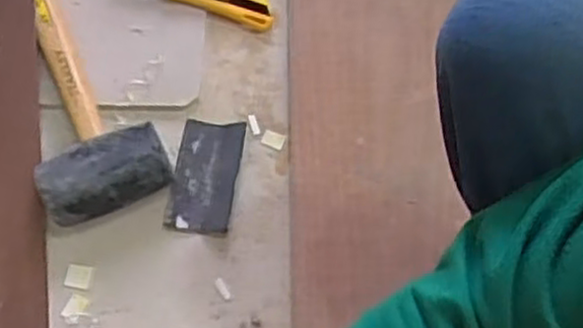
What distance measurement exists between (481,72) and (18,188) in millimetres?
563

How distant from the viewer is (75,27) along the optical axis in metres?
0.821

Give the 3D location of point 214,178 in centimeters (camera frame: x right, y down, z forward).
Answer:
(-7.7, 1.5, 76.5)

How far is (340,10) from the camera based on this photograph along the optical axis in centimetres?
80.8

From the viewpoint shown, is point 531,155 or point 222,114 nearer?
point 531,155

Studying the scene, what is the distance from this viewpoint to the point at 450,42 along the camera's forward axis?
0.363 m

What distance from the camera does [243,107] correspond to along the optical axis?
79.5 centimetres

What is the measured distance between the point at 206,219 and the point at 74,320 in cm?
15.0

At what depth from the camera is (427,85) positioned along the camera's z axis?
77.1cm

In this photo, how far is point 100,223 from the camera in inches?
29.51

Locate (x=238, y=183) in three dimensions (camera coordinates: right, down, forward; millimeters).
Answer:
(-52, 20, 763)

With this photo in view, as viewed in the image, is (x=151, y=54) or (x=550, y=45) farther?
(x=151, y=54)

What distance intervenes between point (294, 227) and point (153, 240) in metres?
0.140

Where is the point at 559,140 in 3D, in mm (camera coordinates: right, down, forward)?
(126, -11, 348)

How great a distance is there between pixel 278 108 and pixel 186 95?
96 millimetres

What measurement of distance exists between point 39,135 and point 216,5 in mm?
229

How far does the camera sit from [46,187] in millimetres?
700

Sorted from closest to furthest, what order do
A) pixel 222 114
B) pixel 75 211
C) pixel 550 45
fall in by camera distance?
pixel 550 45 < pixel 75 211 < pixel 222 114

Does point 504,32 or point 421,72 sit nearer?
point 504,32

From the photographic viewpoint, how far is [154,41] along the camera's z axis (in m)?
0.809

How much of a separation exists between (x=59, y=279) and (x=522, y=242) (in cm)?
52.1

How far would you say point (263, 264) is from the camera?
0.729 meters

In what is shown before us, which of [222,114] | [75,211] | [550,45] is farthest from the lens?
[222,114]
